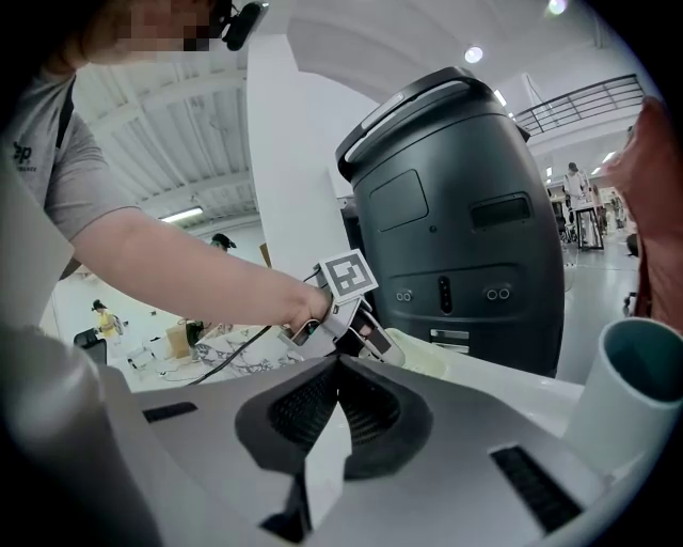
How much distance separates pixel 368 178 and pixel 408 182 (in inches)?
5.23

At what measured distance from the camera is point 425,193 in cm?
31.5

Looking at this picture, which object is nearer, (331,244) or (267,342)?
(331,244)

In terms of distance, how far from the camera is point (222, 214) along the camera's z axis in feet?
10.00

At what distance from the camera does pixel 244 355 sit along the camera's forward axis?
61.4 centimetres

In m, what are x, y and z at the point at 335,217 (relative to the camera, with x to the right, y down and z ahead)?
(-0.014, -0.180, 0.488)

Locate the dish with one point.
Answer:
[418,361]

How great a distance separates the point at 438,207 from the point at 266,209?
50.2 centimetres

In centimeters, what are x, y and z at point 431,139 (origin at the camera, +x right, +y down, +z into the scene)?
(20.2, -29.8, 26.4)

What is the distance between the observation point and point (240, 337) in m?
0.62

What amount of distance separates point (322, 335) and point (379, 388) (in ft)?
0.47

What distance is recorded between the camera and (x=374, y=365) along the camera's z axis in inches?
3.62

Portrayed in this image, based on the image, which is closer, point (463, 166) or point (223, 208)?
point (463, 166)

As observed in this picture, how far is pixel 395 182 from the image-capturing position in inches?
14.28

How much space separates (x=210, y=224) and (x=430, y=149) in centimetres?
425.7

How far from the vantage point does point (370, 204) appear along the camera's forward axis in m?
0.45

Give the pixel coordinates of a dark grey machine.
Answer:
(459, 213)

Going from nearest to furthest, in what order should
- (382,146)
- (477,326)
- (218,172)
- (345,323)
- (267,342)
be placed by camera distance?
(345,323)
(477,326)
(382,146)
(267,342)
(218,172)

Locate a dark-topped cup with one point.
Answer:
[635, 389]

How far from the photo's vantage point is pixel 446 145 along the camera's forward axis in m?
0.25
